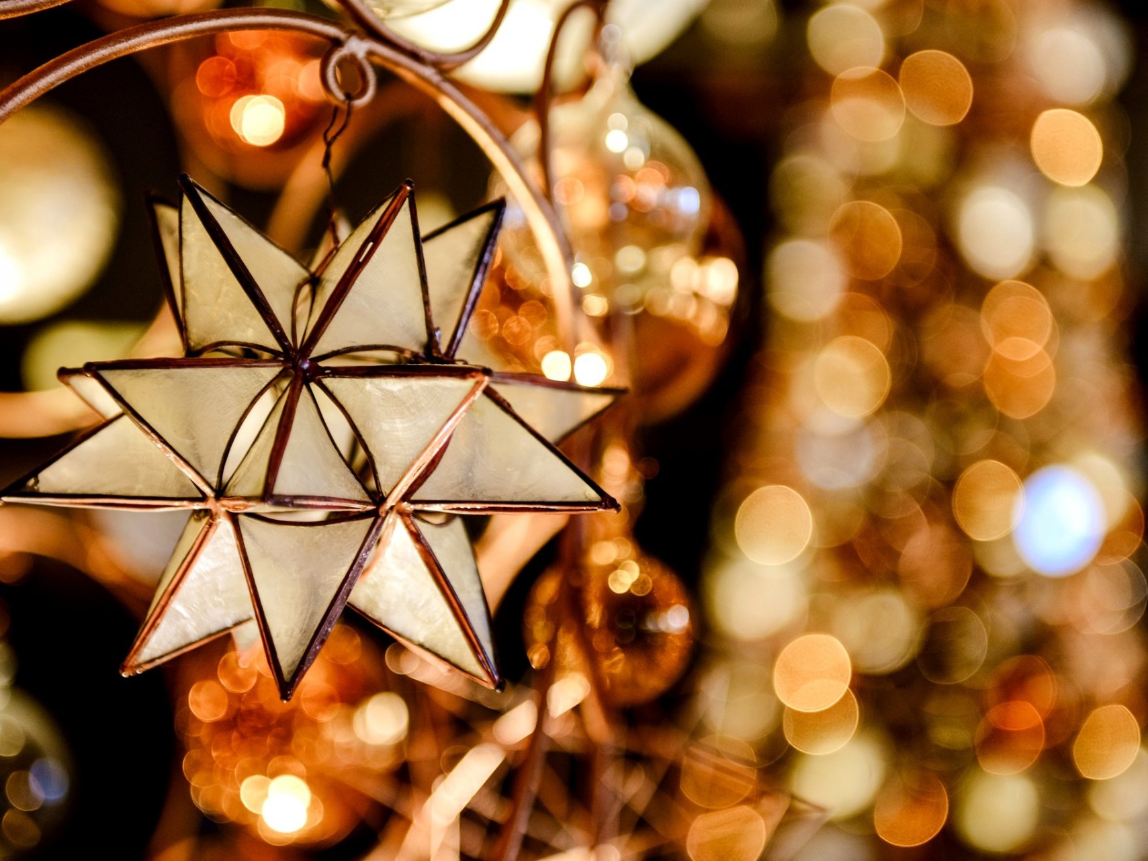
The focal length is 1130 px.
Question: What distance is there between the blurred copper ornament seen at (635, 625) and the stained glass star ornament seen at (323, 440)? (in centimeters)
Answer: Approximately 18.5 centimeters.

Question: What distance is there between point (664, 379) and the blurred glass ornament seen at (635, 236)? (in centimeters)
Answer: Approximately 10.2 centimeters.

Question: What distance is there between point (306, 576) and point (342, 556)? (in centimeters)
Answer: Approximately 0.8 centimeters.

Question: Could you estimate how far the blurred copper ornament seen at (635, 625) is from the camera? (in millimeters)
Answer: That's 374 millimeters.

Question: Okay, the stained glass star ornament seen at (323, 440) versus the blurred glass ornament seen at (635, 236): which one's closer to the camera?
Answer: Pretty sure it's the stained glass star ornament.

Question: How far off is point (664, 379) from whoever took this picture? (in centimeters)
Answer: Approximately 47.3 centimeters.

